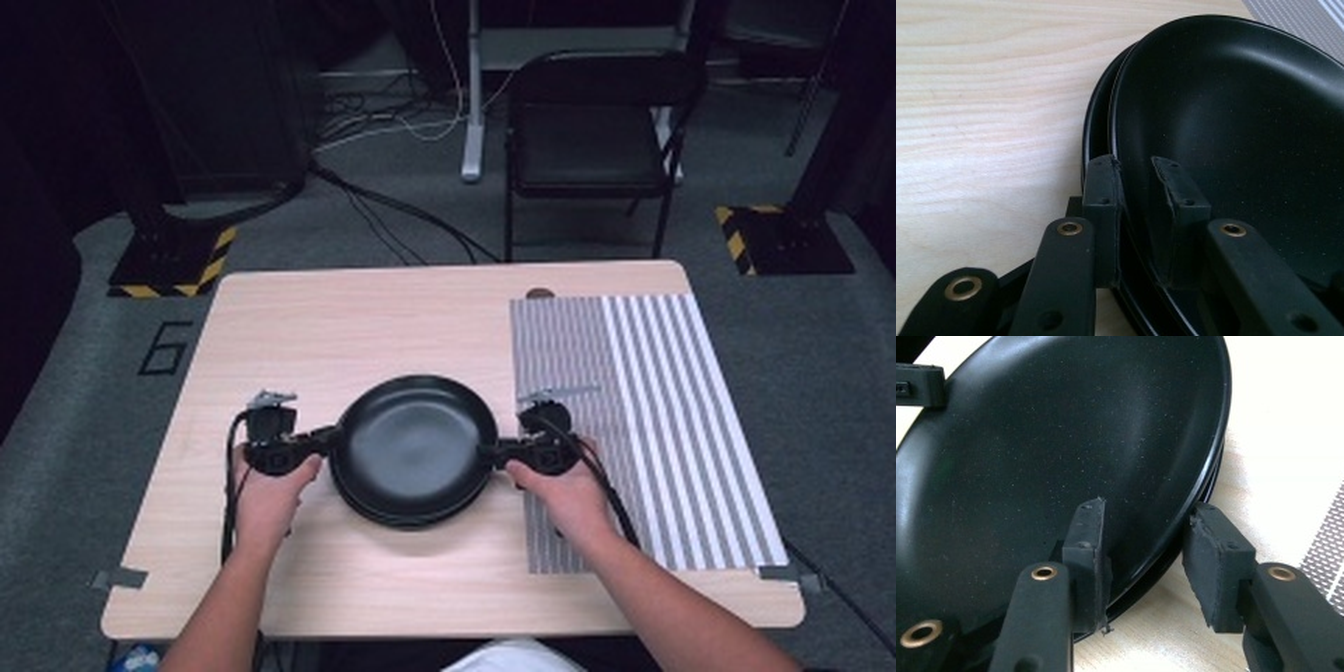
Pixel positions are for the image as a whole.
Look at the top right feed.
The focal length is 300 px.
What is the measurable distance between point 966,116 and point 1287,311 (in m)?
0.16

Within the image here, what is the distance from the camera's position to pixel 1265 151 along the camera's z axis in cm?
19.6

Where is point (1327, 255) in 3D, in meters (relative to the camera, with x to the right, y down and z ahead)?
(0.117, 0.049, 0.174)

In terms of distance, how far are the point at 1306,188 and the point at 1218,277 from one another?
158mm

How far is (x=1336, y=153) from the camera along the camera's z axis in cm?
20.5

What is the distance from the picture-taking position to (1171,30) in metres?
0.18

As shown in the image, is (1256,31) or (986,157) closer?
(986,157)

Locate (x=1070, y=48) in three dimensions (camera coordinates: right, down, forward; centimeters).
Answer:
(-3.3, -8.0, 20.2)

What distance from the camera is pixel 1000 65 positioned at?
0.18 m

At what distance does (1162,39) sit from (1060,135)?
0.08 m

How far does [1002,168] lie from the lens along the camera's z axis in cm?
14.8

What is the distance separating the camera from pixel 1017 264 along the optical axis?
5.15 inches

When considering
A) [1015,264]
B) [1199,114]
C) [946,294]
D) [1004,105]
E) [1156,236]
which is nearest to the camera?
[946,294]

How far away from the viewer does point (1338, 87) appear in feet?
0.70

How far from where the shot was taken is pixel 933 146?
141 millimetres

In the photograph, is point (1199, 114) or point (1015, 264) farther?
point (1199, 114)

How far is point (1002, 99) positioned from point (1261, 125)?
6.37 inches
